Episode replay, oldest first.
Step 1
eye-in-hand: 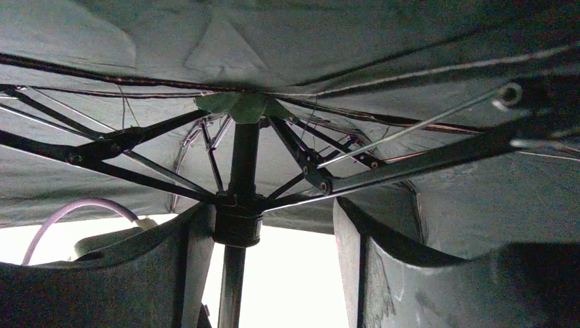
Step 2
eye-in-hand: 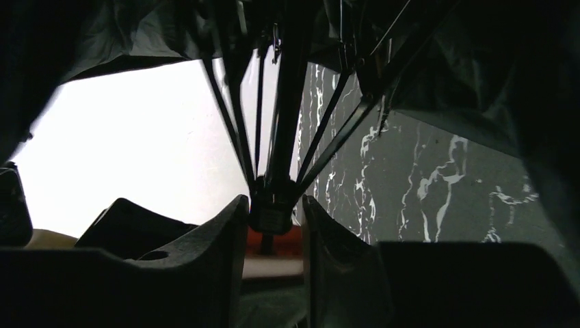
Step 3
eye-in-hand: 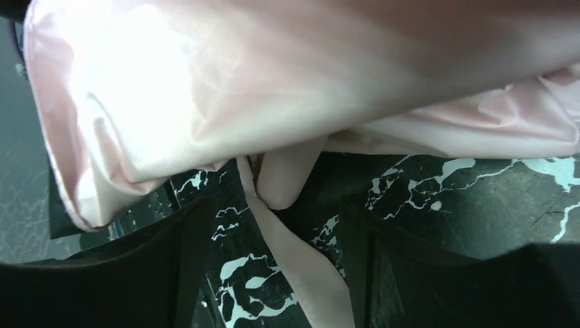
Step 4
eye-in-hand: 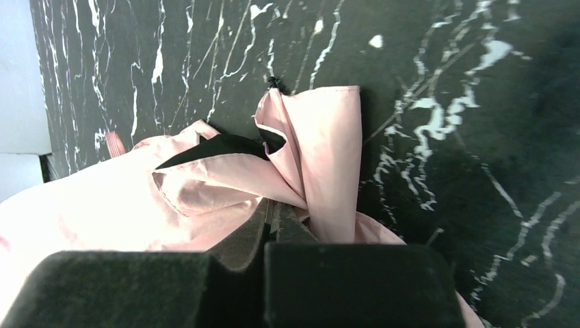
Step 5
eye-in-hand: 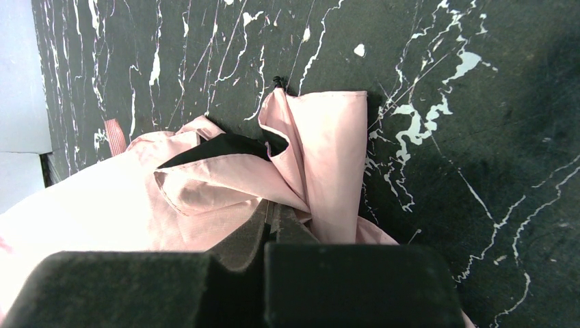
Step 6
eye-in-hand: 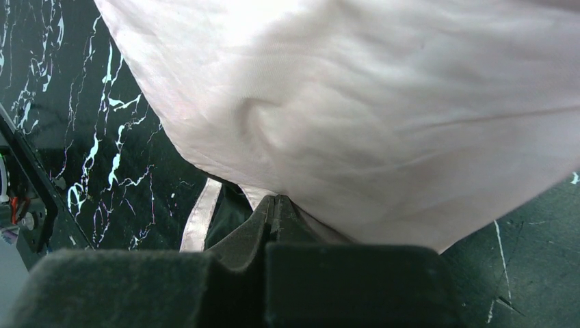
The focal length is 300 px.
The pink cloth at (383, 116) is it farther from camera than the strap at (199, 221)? Nope.
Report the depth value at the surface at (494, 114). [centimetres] 10.1 centimetres.
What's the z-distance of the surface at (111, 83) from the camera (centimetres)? 23.0 centimetres.
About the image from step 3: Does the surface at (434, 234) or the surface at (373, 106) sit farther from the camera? The surface at (434, 234).
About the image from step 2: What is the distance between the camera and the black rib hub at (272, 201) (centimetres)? 13.5 centimetres.
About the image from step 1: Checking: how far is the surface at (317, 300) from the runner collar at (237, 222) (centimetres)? 62.8 centimetres.
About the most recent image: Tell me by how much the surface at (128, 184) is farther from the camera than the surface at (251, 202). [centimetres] 6.8 centimetres.
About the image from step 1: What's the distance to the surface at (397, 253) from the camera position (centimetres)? 7.4 centimetres.
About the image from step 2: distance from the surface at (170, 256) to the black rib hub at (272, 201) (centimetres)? 6.6 centimetres.
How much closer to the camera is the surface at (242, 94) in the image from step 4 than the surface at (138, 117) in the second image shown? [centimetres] 39.7 centimetres.
